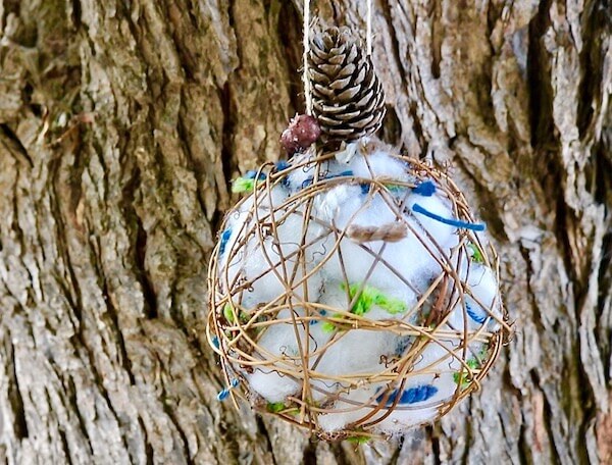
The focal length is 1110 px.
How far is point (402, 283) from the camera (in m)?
0.385
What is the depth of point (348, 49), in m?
0.387
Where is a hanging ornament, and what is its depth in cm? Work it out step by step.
Pixel: (352, 272)
Edges: (327, 31), (370, 434)
Span in the image = sqrt((370 - 327)**2 + (434 - 31)**2) = 405 px
True span ~ 14.4 cm
Depth = focal length * true span / span in the image = 1110 * 14.4 / 405 = 39.5 cm
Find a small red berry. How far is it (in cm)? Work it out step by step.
Pixel: (300, 134)
Edges: (285, 149), (315, 118)
Span in the image = sqrt((315 - 285)**2 + (149 - 118)**2) = 43 px
True span ~ 1.5 cm
Depth = focal length * true span / span in the image = 1110 * 1.5 / 43 = 38.7 cm
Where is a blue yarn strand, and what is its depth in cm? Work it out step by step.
Pixel: (448, 220)
Edges: (412, 208), (483, 229)
Span in the image = sqrt((483 - 412)**2 + (229 - 208)**2) = 74 px
True span ~ 2.6 cm
Depth = focal length * true span / span in the image = 1110 * 2.6 / 74 = 39.0 cm
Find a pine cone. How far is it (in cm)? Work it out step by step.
Pixel: (344, 87)
Edges: (329, 29), (356, 138)
Span in the image = sqrt((356 - 329)**2 + (138 - 29)**2) = 112 px
True span ~ 4.0 cm
Depth = focal length * true span / span in the image = 1110 * 4.0 / 112 = 39.6 cm
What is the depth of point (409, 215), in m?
0.390
